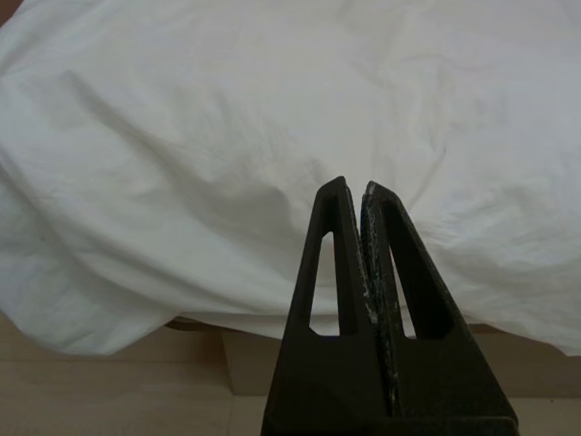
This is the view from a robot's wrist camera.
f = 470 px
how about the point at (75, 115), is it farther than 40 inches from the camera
no
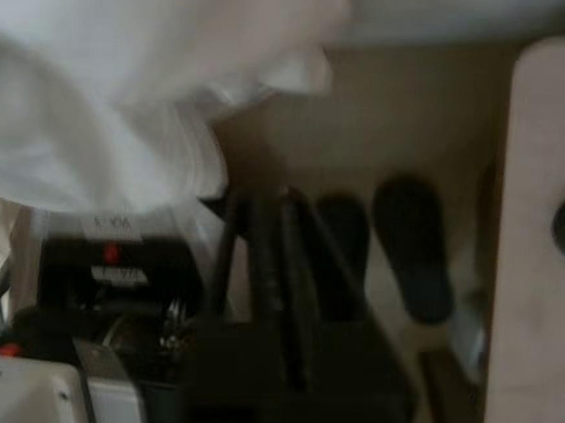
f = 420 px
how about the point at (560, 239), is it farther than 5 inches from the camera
yes
